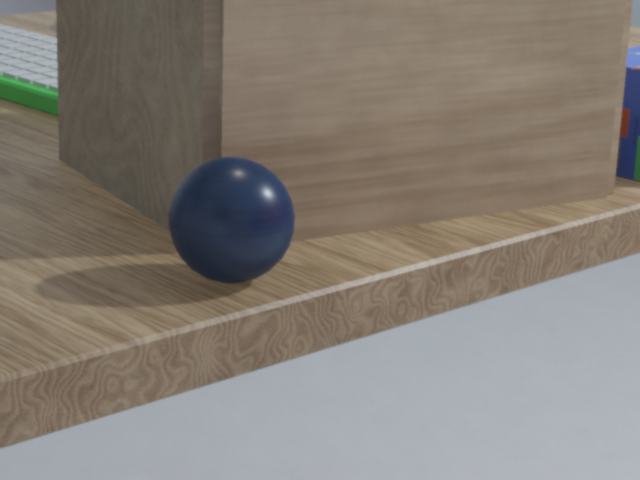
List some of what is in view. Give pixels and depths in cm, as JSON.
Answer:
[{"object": "ball", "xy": [231, 220], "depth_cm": 62.0}]

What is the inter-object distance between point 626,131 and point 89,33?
316 millimetres

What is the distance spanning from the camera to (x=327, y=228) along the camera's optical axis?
2.374 feet

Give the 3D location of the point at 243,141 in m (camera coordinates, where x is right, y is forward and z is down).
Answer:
(-0.036, 0.685, -0.047)

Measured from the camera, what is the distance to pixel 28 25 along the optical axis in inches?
51.66

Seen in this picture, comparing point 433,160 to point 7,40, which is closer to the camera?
point 433,160

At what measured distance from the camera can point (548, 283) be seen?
9.429ft

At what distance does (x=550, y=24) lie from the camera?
2.492 ft

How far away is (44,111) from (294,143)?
32.4 cm

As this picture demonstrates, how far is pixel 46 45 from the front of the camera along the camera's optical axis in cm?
112.1

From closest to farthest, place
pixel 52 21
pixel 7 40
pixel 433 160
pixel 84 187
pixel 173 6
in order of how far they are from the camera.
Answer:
pixel 173 6, pixel 433 160, pixel 84 187, pixel 7 40, pixel 52 21

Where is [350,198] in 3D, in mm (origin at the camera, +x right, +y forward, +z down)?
(15, 726, -21)

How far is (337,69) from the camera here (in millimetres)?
701

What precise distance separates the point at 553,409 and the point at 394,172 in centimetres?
161.3

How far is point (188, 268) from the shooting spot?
0.670 meters

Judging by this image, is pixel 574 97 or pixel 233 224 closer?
pixel 233 224

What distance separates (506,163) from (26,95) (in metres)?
0.371

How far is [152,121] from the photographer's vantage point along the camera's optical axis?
72.7cm
